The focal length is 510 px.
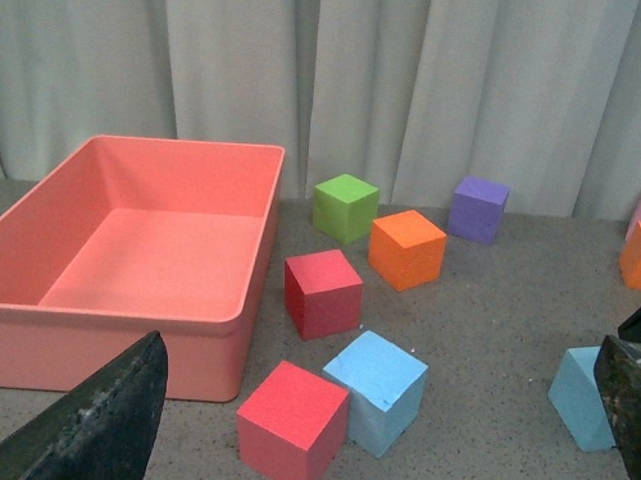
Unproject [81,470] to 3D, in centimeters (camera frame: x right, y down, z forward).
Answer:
(-3.3, 3.2, 6.9)

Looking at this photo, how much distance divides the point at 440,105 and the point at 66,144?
1.727 feet

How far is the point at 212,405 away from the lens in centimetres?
42.6

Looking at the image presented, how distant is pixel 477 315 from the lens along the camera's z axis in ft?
1.783

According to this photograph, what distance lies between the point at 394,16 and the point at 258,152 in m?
0.235

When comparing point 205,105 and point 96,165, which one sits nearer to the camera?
point 96,165

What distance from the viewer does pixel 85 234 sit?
0.614m

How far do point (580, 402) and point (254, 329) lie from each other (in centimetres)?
29.8

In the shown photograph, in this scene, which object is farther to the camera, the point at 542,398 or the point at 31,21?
the point at 31,21

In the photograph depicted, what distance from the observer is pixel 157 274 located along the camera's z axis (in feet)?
1.892

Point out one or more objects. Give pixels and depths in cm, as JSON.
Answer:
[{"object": "pale curtain", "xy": [307, 48], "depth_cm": 65.9}, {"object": "salmon bin", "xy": [89, 347], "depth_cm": 38.9}]

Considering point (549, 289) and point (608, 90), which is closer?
point (549, 289)

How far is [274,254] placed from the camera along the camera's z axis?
0.628 meters

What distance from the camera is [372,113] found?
0.690 m

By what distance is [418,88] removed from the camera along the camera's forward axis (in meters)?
0.647

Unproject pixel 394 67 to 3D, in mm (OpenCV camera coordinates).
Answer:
(95, -222, 662)

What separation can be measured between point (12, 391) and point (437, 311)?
16.05 inches

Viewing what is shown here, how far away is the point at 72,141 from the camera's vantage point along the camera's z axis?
29.15 inches
